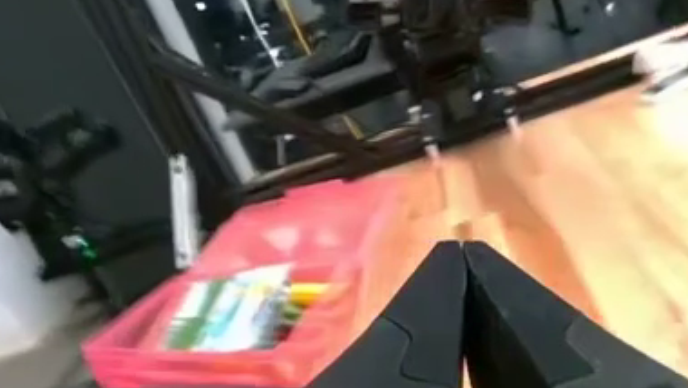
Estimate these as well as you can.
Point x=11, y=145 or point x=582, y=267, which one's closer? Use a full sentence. Of point x=582, y=267 and point x=11, y=145, the one in front from the camera's view is point x=582, y=267.
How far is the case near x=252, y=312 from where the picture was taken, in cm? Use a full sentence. The range from the camera to the case near x=252, y=312 is 46 cm.
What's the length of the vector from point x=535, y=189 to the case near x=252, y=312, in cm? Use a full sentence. The straight-line distance between point x=535, y=189 and the case near x=252, y=312 is 28 cm.
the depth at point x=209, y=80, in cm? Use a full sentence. Point x=209, y=80 lies at roughly 76 cm from the camera.
